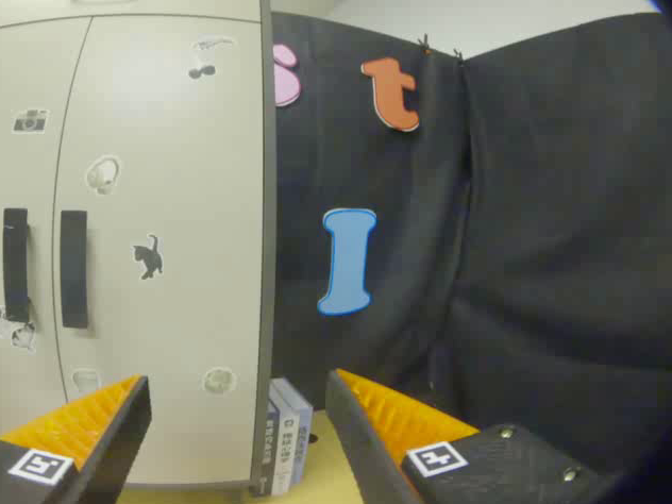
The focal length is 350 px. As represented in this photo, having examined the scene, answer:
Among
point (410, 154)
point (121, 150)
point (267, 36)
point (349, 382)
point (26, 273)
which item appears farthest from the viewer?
point (410, 154)

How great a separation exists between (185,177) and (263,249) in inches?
5.27

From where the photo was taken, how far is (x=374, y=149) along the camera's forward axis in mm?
885

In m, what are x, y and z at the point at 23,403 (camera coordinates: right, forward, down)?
(-0.379, 0.261, 0.243)

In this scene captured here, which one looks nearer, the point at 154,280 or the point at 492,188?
the point at 154,280

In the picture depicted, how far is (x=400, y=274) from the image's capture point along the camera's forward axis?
944 mm

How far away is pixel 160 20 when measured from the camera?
1.066 feet

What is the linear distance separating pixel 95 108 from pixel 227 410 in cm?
47.3

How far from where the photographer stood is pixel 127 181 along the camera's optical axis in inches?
12.67

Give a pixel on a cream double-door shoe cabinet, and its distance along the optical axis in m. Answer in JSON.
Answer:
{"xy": [83, 218], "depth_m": 0.278}

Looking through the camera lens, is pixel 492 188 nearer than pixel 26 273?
No

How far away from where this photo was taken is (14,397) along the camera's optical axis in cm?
25.5

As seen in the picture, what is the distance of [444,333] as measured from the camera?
1043 millimetres

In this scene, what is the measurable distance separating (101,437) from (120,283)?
0.301m

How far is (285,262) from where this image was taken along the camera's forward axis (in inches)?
31.78

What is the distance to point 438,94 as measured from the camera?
97.3 cm

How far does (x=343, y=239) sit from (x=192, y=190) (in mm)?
539

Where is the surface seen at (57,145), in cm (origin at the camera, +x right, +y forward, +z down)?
(-31.0, 27.7, -14.3)
